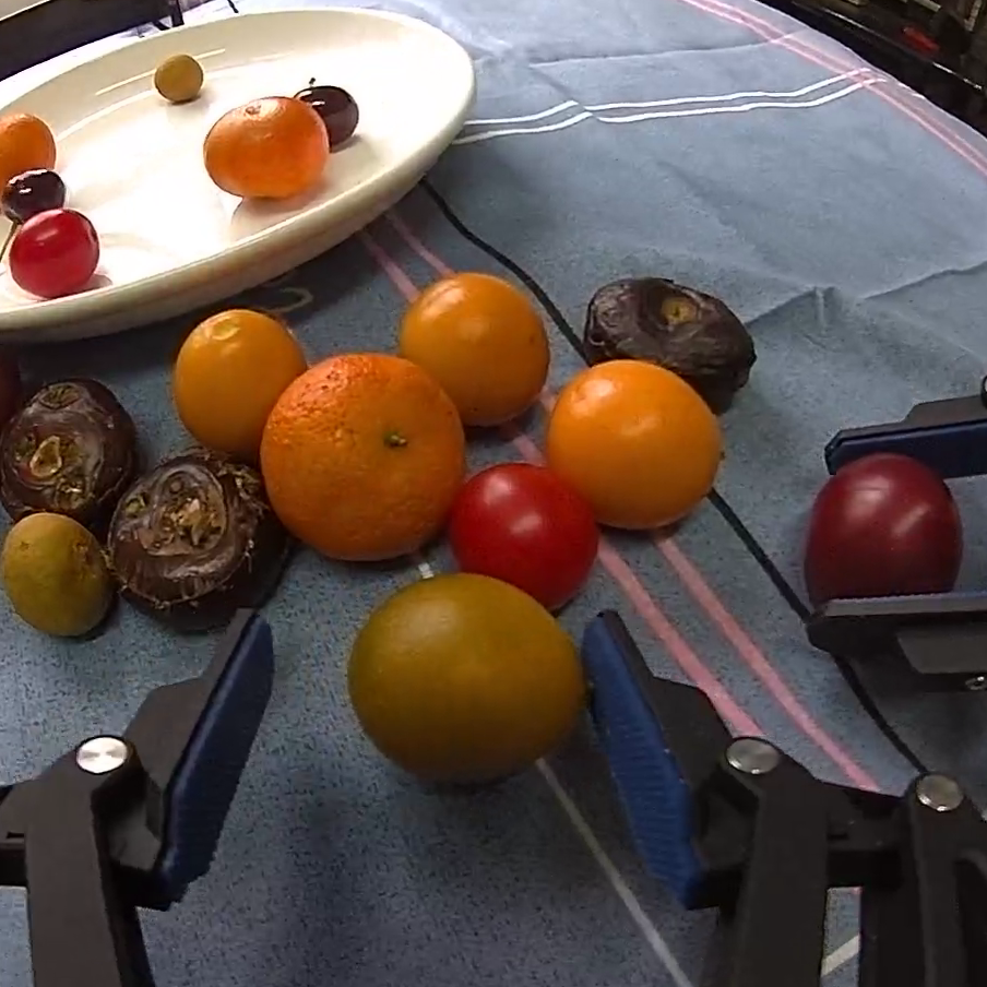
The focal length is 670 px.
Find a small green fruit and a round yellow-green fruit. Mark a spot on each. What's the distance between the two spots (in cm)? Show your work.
Small green fruit: at (55, 577), depth ~ 12.6 cm
Round yellow-green fruit: at (467, 685), depth ~ 9.7 cm
Difference in the image plane ~ 8.6 cm
Depth difference = 12.6 - 9.7 = 2.9 cm
Straight-line distance = sqrt(difference in the image plane**2 + depth difference**2) = sqrt(8.6**2 + 2.9**2) = 9.1 cm
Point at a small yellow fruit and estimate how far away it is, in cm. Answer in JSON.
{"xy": [176, 79], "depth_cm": 28.0}
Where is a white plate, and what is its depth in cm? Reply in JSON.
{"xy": [407, 83], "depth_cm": 25.8}
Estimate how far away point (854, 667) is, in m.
0.125
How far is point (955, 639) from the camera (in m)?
0.093
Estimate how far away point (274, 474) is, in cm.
13.0
